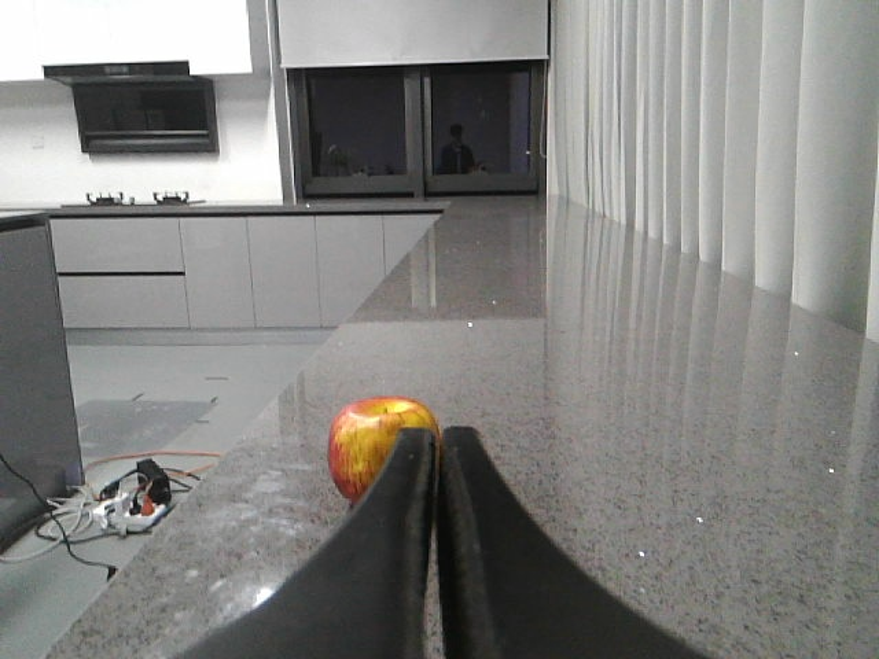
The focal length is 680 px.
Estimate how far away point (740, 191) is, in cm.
123.2
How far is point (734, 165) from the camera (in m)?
1.244
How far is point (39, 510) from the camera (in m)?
2.165
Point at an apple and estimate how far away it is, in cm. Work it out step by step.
Pixel: (364, 429)
Opposite edges: (330, 469), (418, 401)
Apparent size = √((418 − 330)² + (469 − 401)²) = 111 px
Physical size ≈ 7.0 cm
Distance from the camera = focal length × physical size / apparent size = 680 × 7.0 / 111 = 42.9 cm
